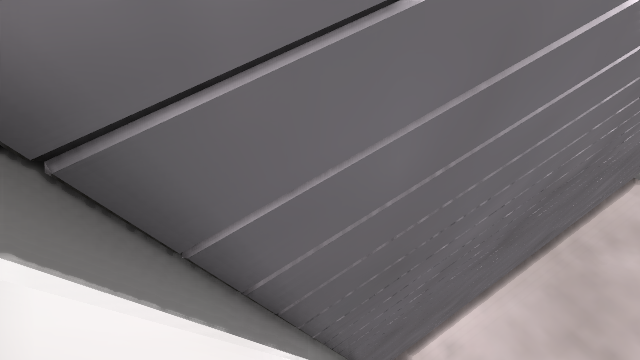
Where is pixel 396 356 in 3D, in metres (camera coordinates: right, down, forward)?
(0.597, 1.377, 1.842)

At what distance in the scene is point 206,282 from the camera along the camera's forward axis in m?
0.202

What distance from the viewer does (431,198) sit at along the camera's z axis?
336 millimetres

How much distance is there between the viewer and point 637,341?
165.6 cm

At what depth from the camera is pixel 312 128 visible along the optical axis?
166 millimetres

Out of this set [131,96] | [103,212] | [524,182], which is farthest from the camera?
[524,182]

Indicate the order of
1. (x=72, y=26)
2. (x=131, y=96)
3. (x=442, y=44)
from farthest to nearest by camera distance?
(x=442, y=44) → (x=131, y=96) → (x=72, y=26)

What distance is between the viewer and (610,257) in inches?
78.79

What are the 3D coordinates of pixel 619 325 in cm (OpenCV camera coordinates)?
(219.1, 106.4, 172.7)

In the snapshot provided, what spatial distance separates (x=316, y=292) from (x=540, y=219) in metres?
1.147

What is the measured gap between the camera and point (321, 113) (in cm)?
16.2

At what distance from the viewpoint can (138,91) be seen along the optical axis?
108mm

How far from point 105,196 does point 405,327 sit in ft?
4.036

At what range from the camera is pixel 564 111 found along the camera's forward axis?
37.5cm

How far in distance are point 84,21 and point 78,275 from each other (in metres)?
0.103

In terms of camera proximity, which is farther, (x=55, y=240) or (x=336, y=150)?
(x=336, y=150)

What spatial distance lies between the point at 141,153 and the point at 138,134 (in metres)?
0.011

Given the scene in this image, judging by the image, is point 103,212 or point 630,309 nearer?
point 103,212

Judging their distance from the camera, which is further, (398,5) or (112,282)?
(398,5)

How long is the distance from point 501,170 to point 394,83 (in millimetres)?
345

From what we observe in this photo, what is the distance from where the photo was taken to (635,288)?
1.838 meters

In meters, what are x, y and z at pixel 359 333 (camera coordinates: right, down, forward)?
(0.111, 0.430, 0.662)

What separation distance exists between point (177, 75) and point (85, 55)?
0.031 meters
